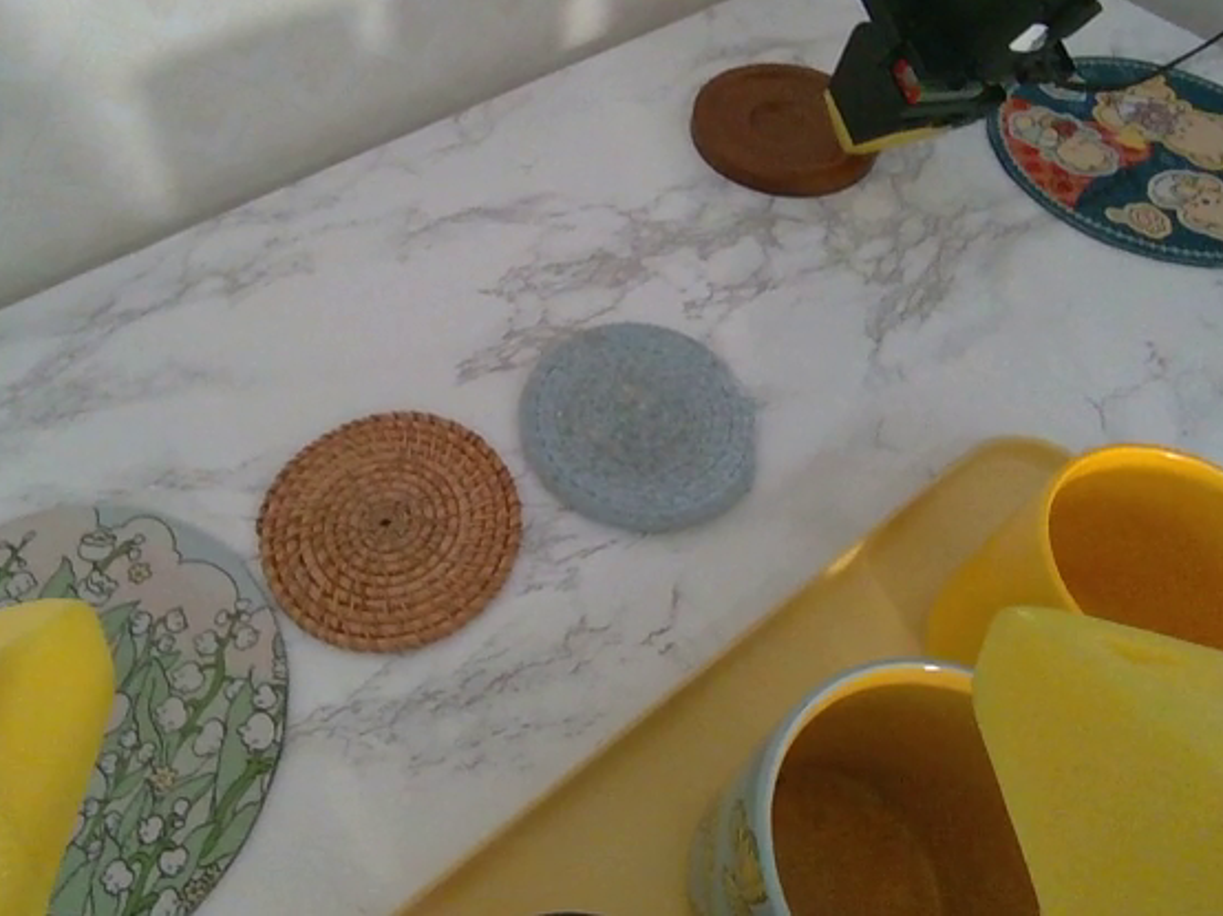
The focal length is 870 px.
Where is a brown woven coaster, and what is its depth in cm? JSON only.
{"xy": [391, 524], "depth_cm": 35.5}
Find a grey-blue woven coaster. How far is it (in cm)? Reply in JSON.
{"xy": [636, 420], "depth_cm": 38.5}
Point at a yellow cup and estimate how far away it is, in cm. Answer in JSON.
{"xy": [1133, 539], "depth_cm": 28.5}
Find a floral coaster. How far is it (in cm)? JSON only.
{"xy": [186, 767], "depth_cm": 30.2}
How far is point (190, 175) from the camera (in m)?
0.457
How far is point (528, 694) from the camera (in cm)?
32.0
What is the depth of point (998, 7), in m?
0.357
